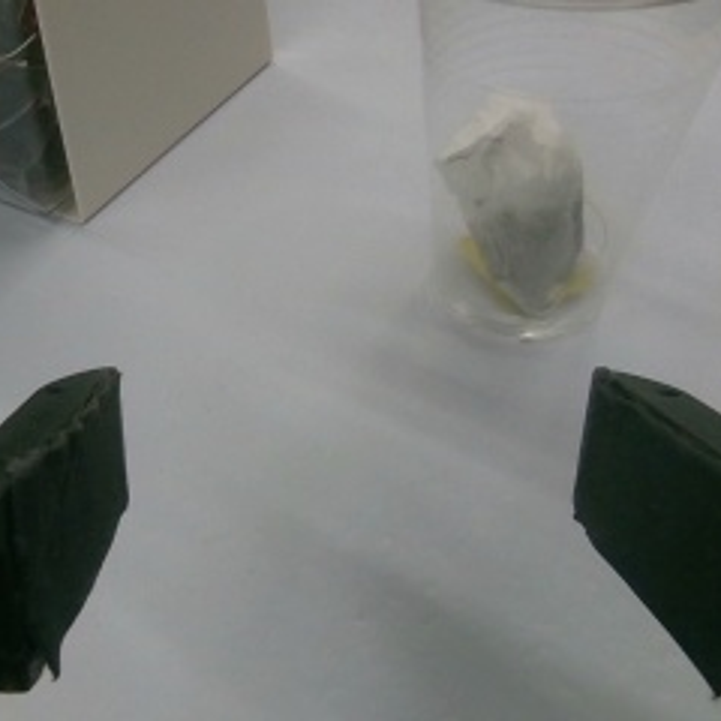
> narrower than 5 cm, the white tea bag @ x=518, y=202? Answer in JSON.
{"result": true}
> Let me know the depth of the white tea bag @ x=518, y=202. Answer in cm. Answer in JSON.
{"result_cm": 14.9}
